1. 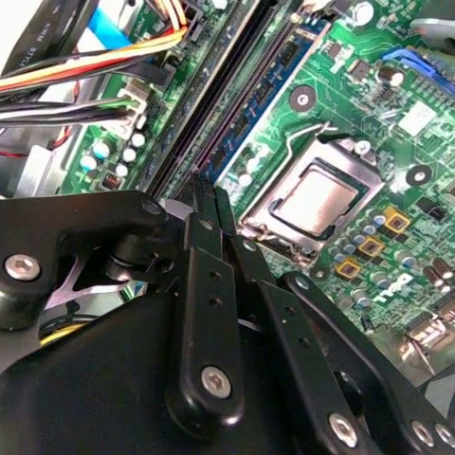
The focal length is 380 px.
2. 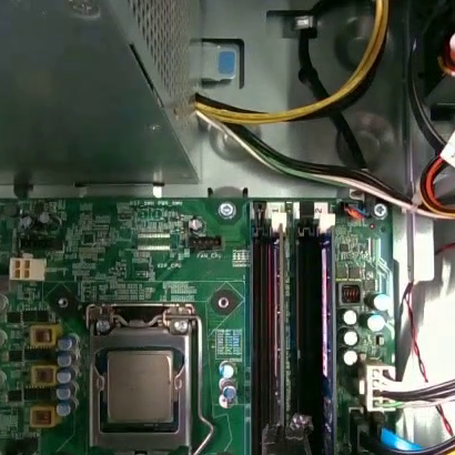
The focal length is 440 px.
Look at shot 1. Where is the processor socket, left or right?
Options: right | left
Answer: right
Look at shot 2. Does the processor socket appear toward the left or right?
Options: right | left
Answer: left
